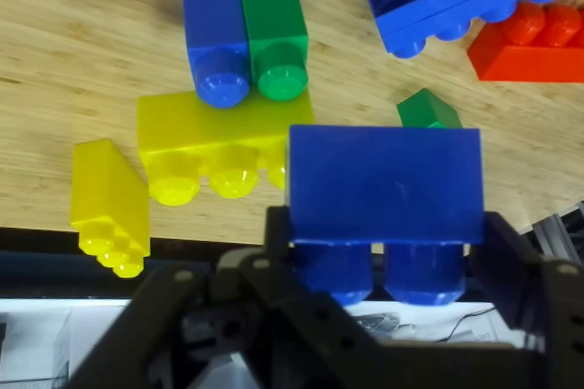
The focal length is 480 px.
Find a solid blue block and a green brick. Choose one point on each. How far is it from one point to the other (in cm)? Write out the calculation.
Solid blue block: at (383, 181), depth: about 15.4 cm
Green brick: at (277, 33), depth: about 24.7 cm
Gap in the image plane: about 8.4 cm
Depth gap = 24.7 - 15.4 = 9.3 cm
Straight-line distance = sqrt(gap in the image plane^2 + depth gap^2) = sqrt(8.4^2 + 9.3^2) = 12.5 cm
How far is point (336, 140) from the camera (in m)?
0.16
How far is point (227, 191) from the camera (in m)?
0.26
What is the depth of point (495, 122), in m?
0.50
